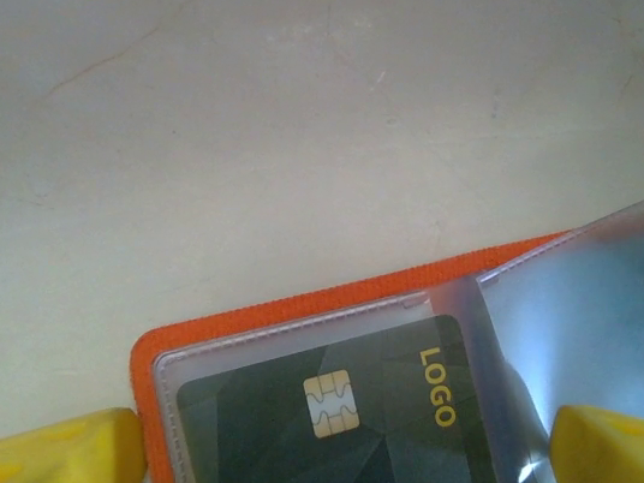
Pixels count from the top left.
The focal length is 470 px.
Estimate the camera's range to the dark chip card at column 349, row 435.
9 centimeters
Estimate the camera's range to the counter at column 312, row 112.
10 centimeters
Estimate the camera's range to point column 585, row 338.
10 centimeters
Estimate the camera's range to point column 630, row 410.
10 centimeters
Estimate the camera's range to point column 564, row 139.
11 centimeters
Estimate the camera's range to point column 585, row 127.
11 centimeters
